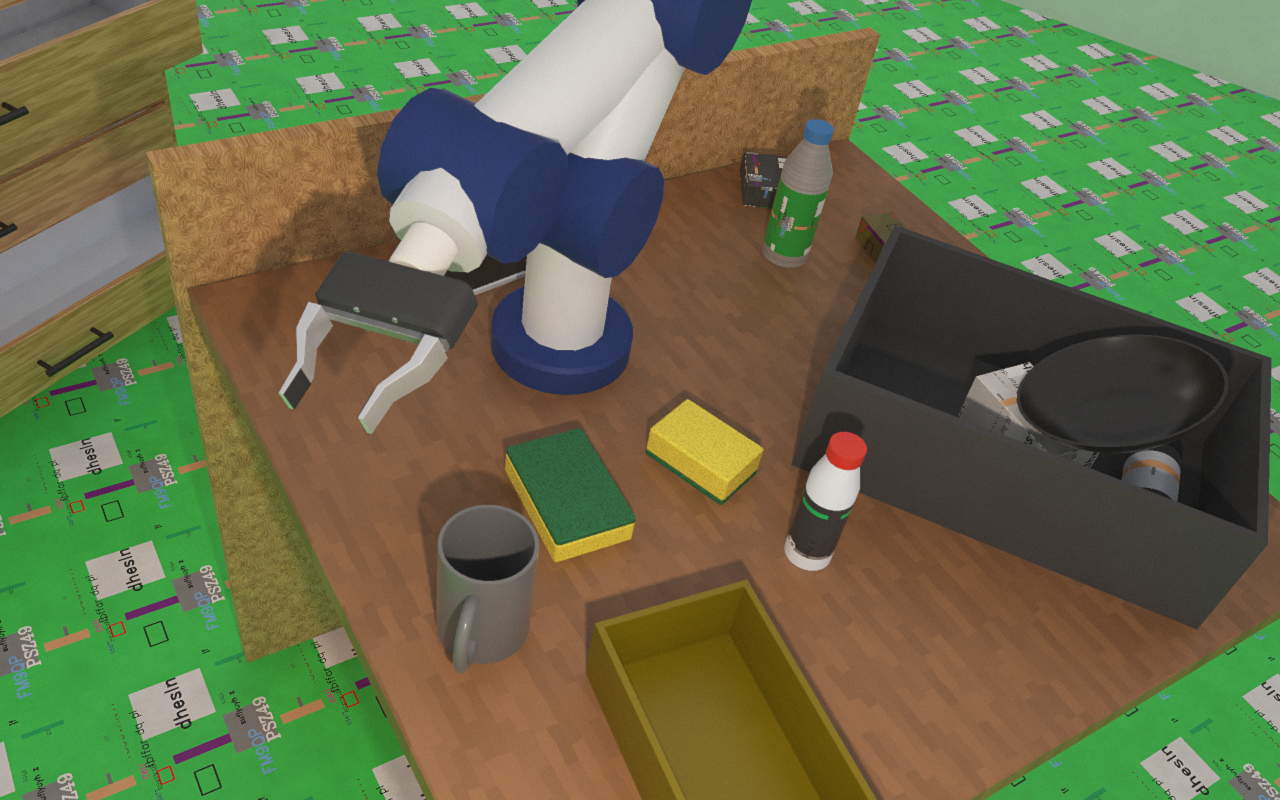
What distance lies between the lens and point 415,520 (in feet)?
3.157

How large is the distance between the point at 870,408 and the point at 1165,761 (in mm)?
1056

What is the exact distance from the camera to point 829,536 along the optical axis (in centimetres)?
94.9

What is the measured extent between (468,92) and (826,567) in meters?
2.097

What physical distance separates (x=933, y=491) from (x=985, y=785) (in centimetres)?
26.4

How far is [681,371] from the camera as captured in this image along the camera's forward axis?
3.746 feet

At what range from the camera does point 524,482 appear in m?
0.972

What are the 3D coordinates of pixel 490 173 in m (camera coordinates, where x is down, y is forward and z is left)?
(-0.174, 0.873, 0.115)

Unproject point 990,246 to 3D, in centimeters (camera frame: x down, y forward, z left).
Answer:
(-35.4, 261.3, -80.8)

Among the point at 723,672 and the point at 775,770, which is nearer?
the point at 775,770

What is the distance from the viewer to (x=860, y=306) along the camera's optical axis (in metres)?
1.060

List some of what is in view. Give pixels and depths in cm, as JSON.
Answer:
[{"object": "sponge", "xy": [569, 494], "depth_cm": 96.8}, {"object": "bottle", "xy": [800, 197], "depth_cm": 122.6}]

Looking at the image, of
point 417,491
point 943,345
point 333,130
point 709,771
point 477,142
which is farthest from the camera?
point 943,345

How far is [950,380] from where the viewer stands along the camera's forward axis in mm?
1184

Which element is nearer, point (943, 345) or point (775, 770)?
point (775, 770)

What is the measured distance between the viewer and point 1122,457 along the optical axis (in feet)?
3.722

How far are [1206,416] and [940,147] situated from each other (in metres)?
2.093

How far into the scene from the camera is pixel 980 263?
114.4 cm
